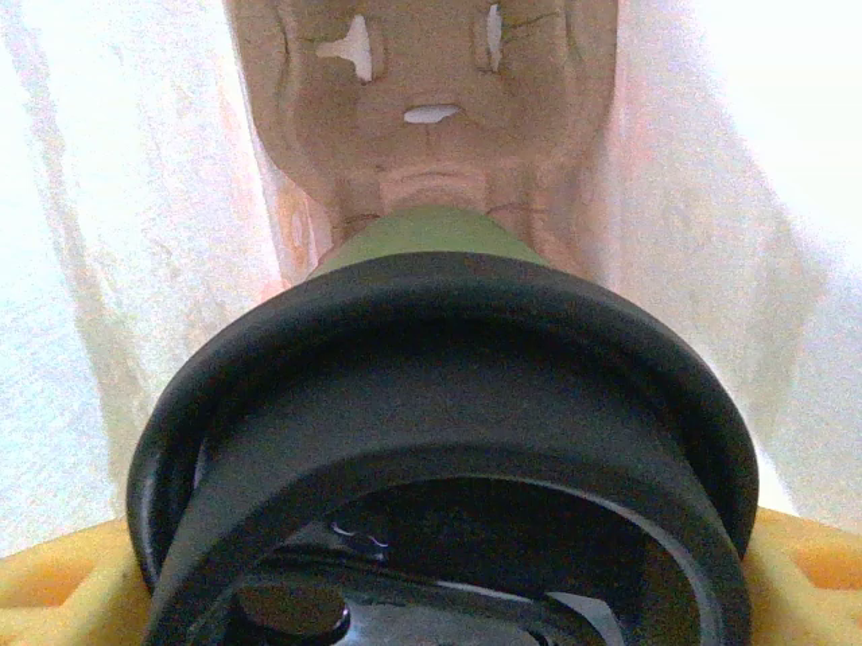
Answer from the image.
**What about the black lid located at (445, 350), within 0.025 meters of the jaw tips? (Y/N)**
N

